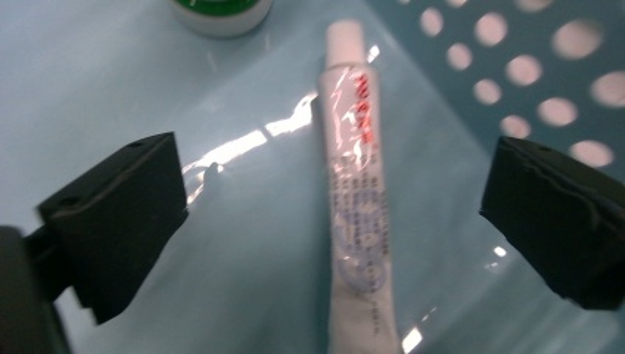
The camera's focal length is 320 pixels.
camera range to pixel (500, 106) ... 0.104 m.
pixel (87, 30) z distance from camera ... 0.119 m.
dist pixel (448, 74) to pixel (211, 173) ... 0.093 m.
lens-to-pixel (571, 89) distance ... 0.082 m.
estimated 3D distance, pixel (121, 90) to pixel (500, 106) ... 0.133 m.
